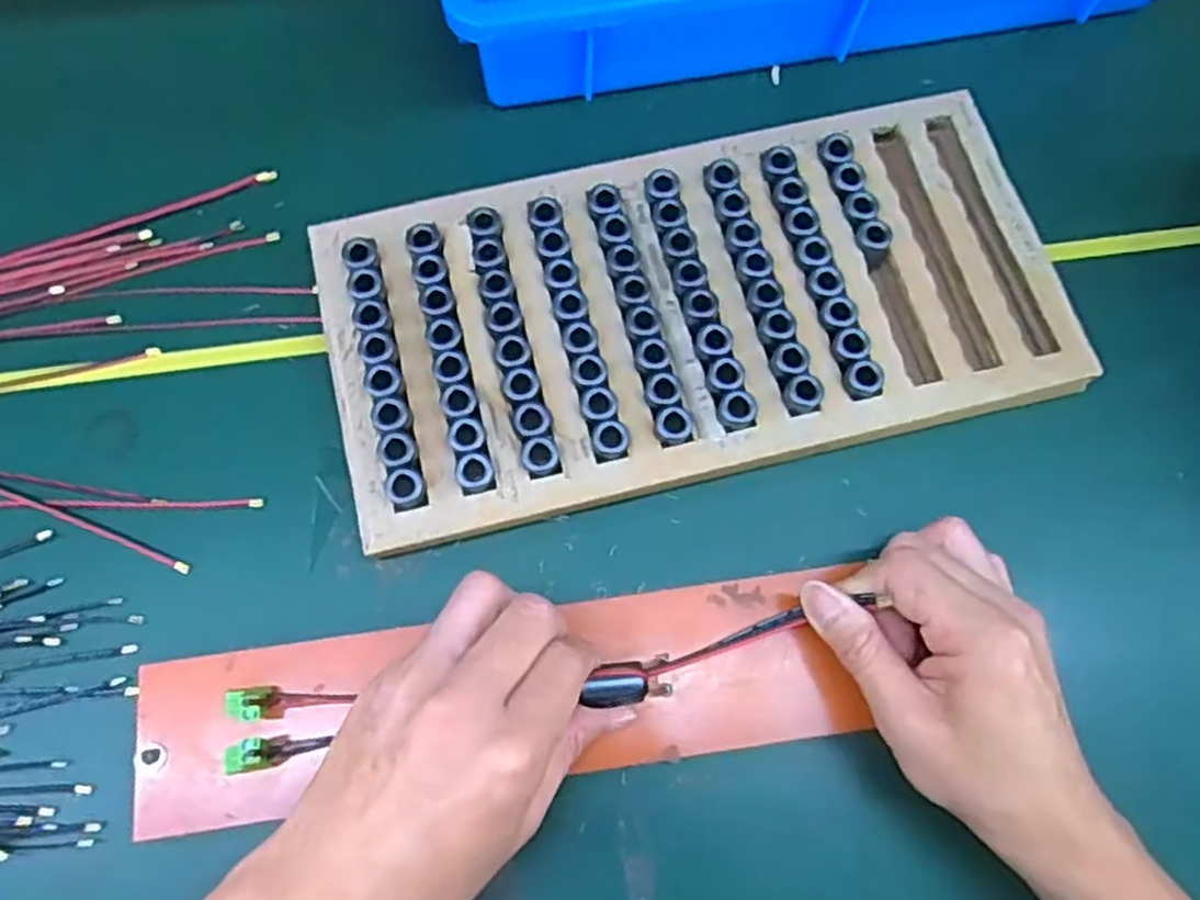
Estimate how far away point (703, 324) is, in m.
0.396
